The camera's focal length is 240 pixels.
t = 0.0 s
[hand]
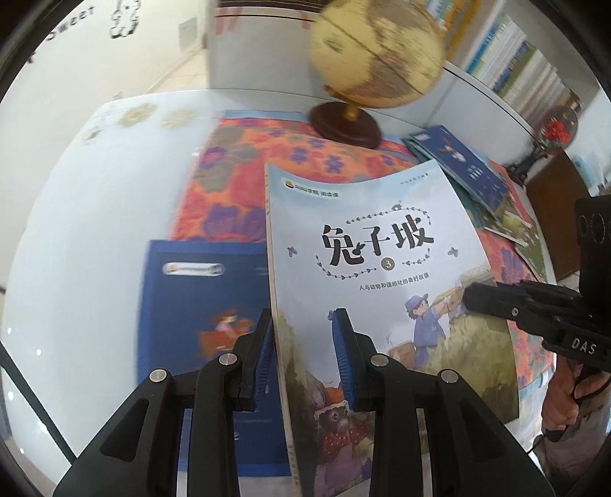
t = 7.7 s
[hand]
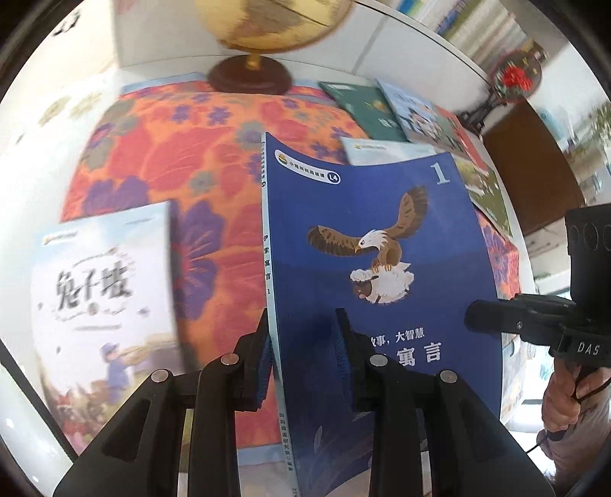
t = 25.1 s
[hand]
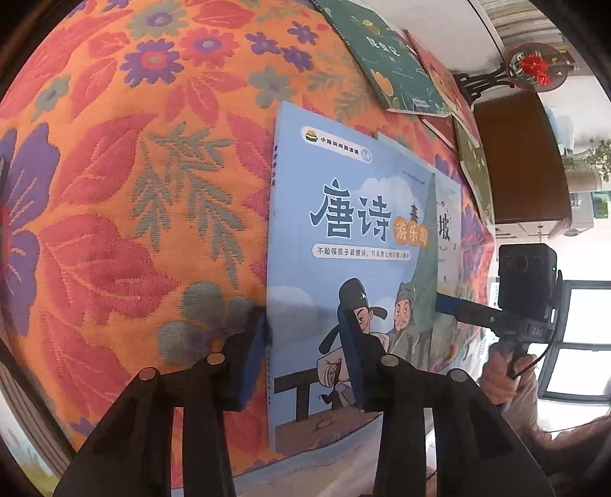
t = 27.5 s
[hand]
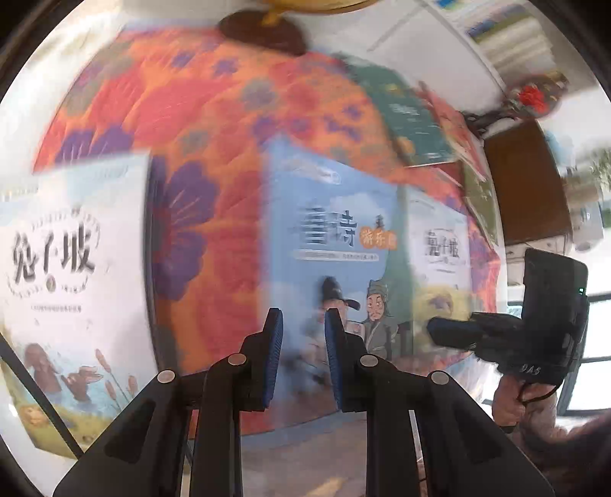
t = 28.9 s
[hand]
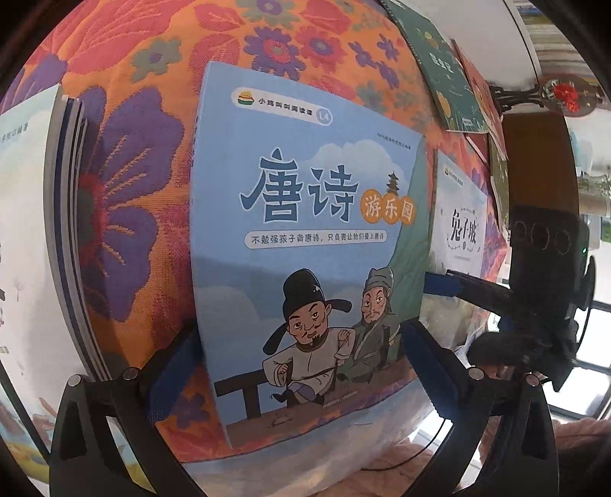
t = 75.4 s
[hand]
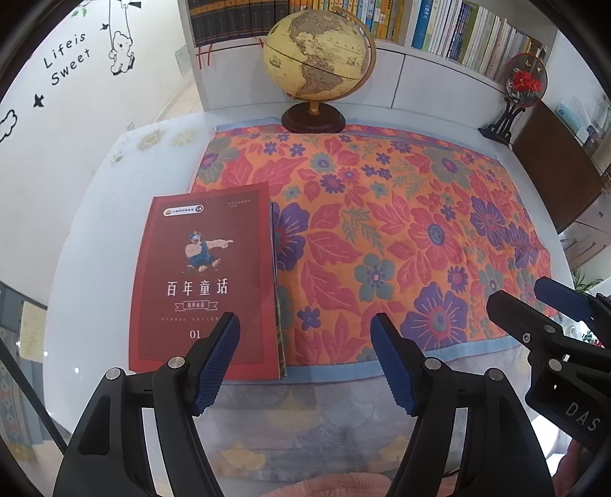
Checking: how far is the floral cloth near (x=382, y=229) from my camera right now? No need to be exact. about 13in
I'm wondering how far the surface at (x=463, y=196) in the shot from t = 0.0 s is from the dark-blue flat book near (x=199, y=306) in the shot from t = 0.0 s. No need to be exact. about 18in
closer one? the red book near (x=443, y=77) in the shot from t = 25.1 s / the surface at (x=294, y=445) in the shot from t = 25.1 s the surface at (x=294, y=445) in the shot from t = 25.1 s
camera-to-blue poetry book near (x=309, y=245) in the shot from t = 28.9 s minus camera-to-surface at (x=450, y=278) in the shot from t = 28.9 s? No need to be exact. about -2in
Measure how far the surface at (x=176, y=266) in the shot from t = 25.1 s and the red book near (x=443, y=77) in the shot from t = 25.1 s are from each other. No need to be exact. about 20in
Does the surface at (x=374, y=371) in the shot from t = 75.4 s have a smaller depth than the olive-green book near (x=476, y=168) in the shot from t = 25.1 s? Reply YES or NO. YES
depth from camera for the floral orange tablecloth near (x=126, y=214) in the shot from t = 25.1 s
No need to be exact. about 3in
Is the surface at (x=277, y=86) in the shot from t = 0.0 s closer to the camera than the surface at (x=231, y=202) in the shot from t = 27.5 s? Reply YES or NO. NO
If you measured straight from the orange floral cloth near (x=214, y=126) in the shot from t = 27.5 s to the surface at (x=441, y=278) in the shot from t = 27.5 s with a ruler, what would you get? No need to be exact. about 12in
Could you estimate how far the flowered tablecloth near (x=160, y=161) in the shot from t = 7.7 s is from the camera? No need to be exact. about 8in
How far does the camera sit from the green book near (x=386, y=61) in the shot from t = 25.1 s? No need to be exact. about 7in
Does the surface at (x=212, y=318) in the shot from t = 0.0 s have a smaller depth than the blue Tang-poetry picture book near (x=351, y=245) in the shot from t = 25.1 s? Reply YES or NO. NO
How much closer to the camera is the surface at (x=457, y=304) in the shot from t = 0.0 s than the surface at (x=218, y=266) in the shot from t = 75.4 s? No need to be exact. 4in
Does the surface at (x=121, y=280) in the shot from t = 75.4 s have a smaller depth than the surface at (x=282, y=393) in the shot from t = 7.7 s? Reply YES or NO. NO
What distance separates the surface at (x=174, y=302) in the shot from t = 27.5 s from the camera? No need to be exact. about 6in
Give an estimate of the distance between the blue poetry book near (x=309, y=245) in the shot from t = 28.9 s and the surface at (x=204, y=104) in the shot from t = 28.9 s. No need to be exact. about 3in
